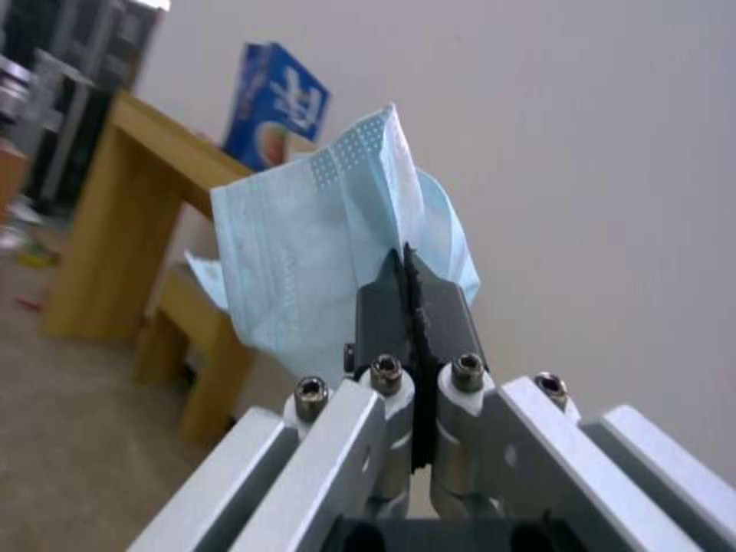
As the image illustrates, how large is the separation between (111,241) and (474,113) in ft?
4.611

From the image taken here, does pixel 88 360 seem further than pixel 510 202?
Yes

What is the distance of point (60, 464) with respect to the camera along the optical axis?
1.012 m

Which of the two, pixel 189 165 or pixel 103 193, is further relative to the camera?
pixel 103 193

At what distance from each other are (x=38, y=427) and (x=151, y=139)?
0.744m

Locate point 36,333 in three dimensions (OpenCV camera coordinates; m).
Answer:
(-1.271, 0.166, 1.412)

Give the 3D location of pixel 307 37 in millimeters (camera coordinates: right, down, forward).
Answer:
(-246, -712, 1483)

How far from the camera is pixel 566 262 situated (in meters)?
1.027

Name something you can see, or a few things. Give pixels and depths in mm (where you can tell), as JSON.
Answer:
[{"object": "wooden table", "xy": [123, 201], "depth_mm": 1462}, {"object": "mask", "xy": [307, 253]}, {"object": "blue box", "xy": [277, 99], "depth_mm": 1104}]

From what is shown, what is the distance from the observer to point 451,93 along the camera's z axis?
3.918 feet

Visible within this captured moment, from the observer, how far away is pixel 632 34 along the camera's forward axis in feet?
3.200

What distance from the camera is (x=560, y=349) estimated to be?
1.017m

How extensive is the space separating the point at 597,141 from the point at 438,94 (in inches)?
18.70

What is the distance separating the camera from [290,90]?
1131 millimetres

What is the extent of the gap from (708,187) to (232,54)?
170.9cm

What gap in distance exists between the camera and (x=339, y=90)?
139.0 cm

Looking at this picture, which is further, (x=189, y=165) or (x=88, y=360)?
(x=88, y=360)

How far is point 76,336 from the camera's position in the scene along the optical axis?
4.855ft
